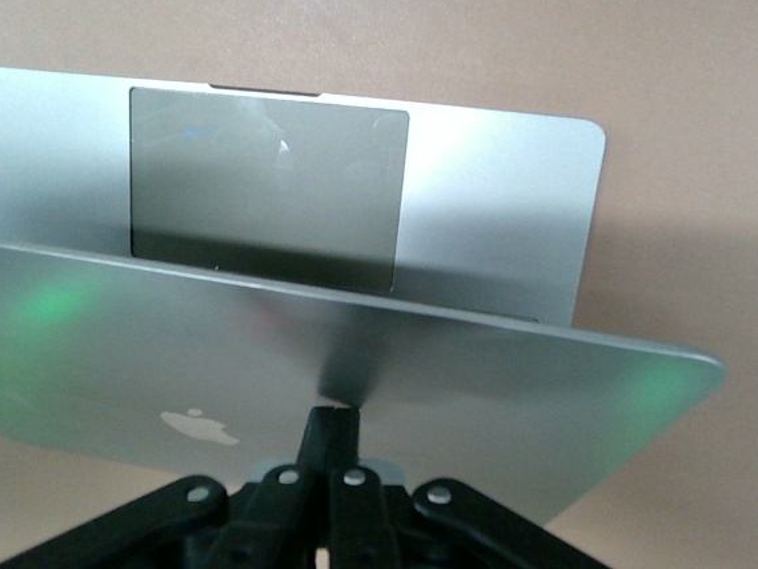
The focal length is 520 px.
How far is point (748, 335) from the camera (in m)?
0.235
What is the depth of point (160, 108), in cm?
24.6
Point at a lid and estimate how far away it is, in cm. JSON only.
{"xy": [473, 383], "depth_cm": 14.1}
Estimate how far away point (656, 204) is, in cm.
22.9
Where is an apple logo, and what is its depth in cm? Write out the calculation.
Pixel: (200, 428)
Endpoints: (171, 412), (236, 444)
Apparent span = sqrt((236 - 171)**2 + (444 - 412)**2) = 72 px
Physical span ~ 2.8 cm
Depth = focal length * physical span / apparent span = 520 * 2.8 / 72 = 20.2 cm
